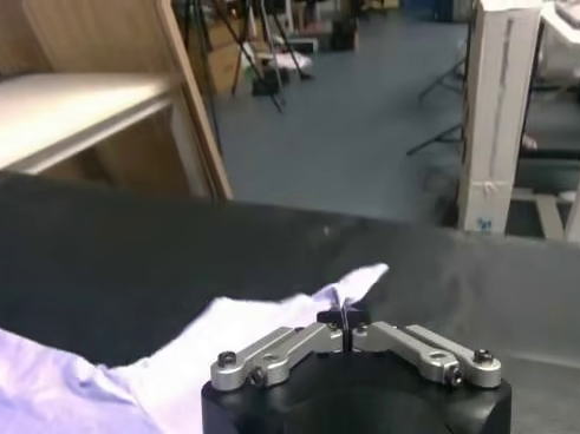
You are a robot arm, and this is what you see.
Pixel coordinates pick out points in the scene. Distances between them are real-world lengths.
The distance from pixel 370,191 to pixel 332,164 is 0.39 meters.
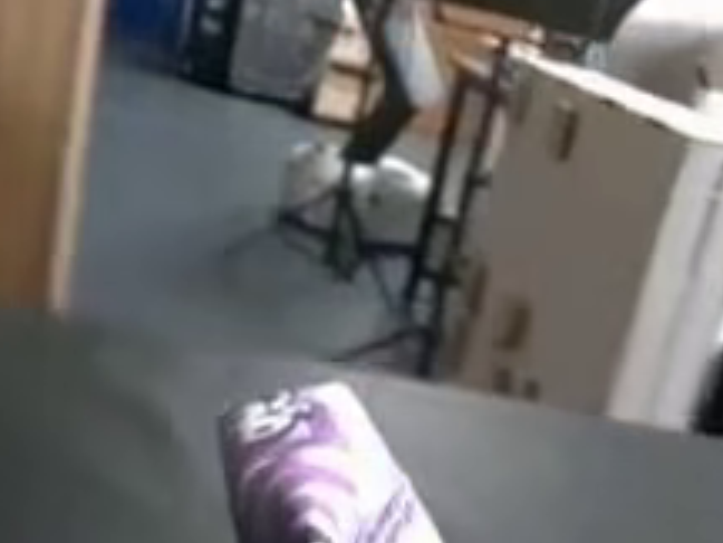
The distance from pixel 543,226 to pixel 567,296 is 0.16 meters.
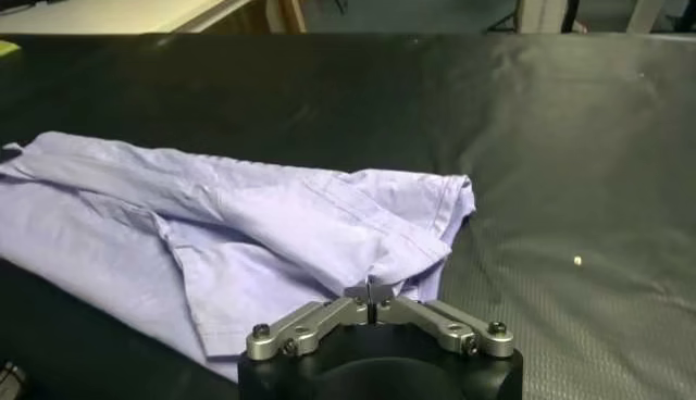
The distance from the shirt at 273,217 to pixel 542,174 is 0.23 meters.
